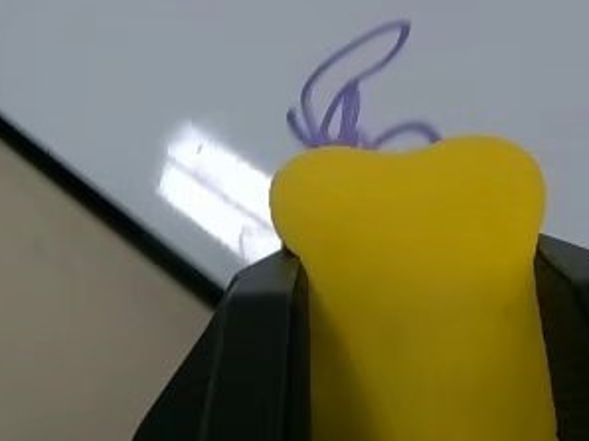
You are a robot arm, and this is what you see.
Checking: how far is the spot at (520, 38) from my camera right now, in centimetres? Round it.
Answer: About 18 cm
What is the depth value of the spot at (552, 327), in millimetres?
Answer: About 86 mm
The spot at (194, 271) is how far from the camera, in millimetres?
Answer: About 179 mm
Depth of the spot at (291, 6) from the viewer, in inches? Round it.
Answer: About 8 in
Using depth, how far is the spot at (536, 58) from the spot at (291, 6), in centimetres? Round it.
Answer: About 6 cm
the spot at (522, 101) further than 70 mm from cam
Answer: Yep
